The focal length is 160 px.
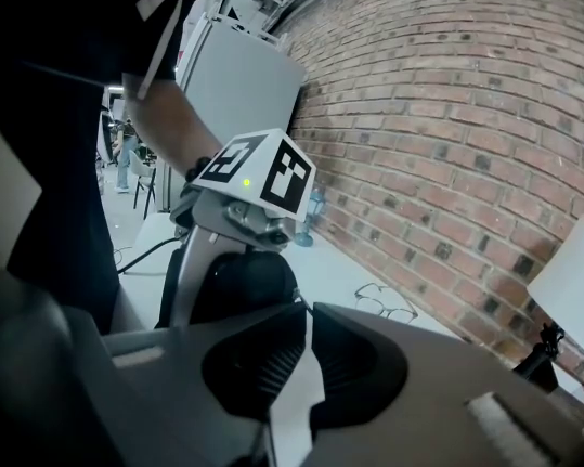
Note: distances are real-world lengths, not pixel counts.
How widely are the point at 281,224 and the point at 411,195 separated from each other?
16.09 inches

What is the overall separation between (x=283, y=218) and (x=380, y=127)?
1.686 ft

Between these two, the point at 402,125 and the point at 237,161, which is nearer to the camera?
the point at 237,161

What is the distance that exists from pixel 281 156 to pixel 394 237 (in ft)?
1.406

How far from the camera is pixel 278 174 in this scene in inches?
4.99

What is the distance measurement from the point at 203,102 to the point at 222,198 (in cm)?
69.3

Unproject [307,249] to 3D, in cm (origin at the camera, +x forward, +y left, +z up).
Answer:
(53.6, -4.9, -5.4)

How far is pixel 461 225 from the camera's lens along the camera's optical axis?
0.267 metres

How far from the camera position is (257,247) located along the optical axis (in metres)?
0.159

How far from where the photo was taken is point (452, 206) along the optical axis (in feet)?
0.922

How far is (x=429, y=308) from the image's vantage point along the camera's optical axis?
0.328m

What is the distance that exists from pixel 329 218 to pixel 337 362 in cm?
57.7

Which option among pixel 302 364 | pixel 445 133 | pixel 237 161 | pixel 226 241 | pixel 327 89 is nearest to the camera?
pixel 237 161

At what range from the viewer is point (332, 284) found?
395 millimetres

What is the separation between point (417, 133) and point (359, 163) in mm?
212

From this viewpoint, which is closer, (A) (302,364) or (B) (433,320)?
(A) (302,364)

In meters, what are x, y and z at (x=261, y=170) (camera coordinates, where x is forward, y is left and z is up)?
(0.113, 0.023, 0.045)

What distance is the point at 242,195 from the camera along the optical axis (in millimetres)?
108

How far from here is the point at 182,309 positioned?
10.1 centimetres

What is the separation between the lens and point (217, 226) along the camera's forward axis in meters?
0.122

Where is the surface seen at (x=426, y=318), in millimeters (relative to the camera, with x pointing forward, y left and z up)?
(318, -338, -228)

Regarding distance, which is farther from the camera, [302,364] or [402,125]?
[402,125]

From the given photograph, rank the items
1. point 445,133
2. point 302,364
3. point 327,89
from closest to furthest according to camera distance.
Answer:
point 302,364
point 445,133
point 327,89
